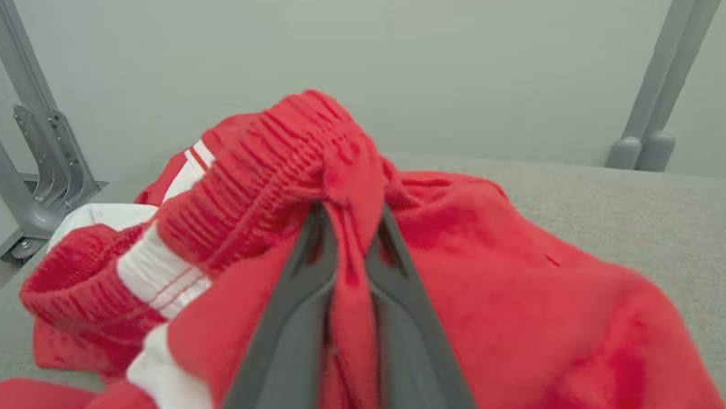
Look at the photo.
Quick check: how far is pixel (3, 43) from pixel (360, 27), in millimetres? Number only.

556

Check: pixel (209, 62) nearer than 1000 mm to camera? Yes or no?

yes

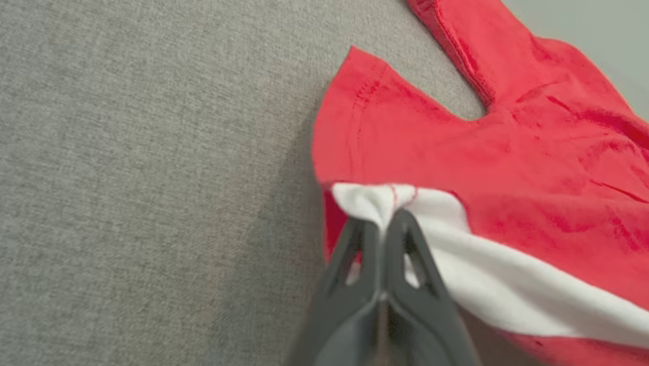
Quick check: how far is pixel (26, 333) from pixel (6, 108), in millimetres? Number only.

63

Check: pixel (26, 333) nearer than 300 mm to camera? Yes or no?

yes

